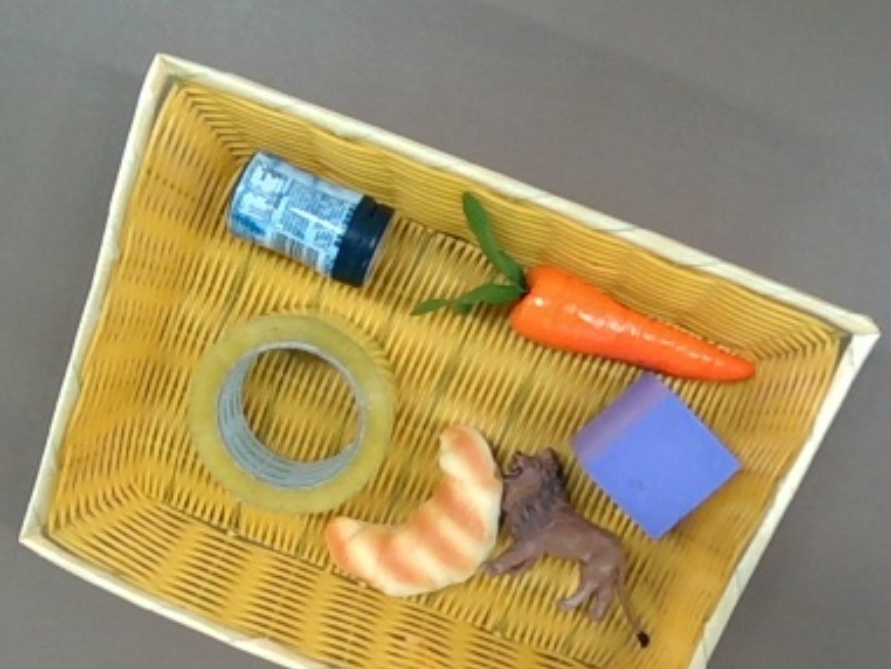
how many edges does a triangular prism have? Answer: nine edges
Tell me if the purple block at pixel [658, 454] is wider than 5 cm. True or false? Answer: true
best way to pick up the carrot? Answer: grip the orange body, not the leaves
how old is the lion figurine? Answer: can't tell from a photo
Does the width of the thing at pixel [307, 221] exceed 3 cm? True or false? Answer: true
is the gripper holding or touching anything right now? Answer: No gripper is visible in the photo, and nothing appears to be held.
